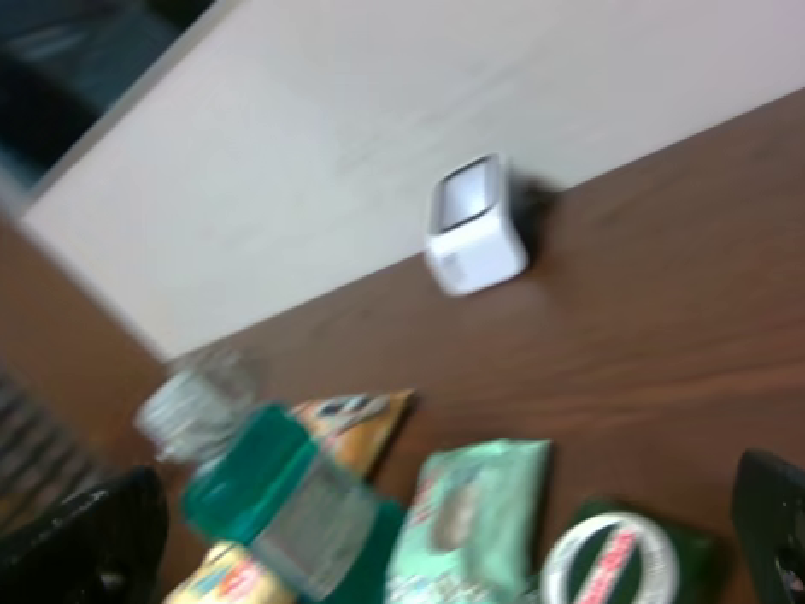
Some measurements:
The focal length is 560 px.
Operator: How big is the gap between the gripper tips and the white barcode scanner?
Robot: 42.6cm.
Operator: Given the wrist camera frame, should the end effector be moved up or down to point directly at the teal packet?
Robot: Down.
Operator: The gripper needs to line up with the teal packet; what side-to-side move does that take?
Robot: 0.8cm to the right.
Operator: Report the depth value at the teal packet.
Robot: 26.3cm.
